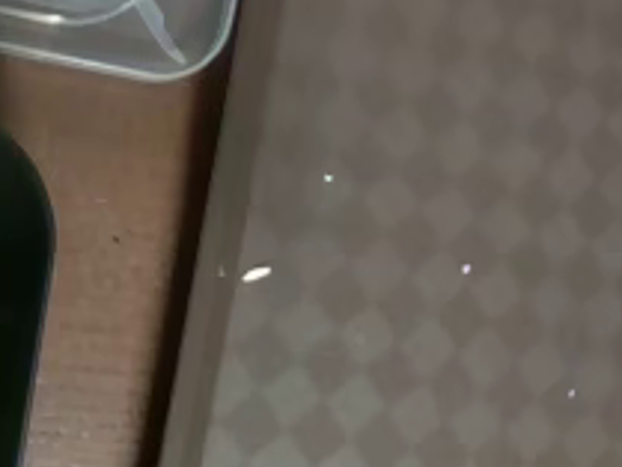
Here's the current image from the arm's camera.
How big is the depth gap between the spot at pixel column 617, row 406 and the spot at pixel column 111, row 126, in inches? A rough figure will do. Answer in JSON.
=> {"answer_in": 2}
How big is the depth gap between the spot at pixel column 531, row 159 and the spot at pixel column 84, row 7, in inches? A rough figure will do. Answer in JSON.
=> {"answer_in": 2}
How big is the depth gap between the spot at pixel column 540, row 376 and the spot at pixel column 78, row 132, in inches? A rough figure will do. Answer in JSON.
=> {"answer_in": 2}
What's the range from the camera to the spot at pixel column 302, row 355, in inches? A rough figure will do. Answer in JSON.
=> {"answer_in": 10}
